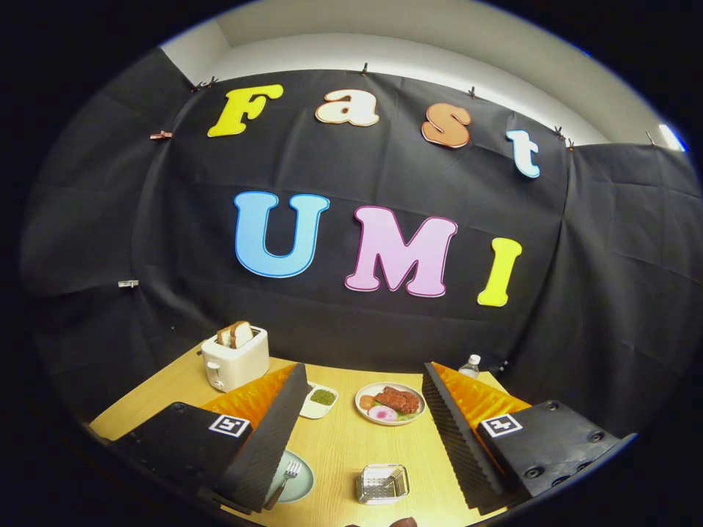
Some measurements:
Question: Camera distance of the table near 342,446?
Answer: 38.7 centimeters.

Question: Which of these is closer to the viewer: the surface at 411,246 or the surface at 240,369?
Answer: The surface at 240,369.

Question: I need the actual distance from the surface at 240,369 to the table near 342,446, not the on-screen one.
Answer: 33.8 centimeters.

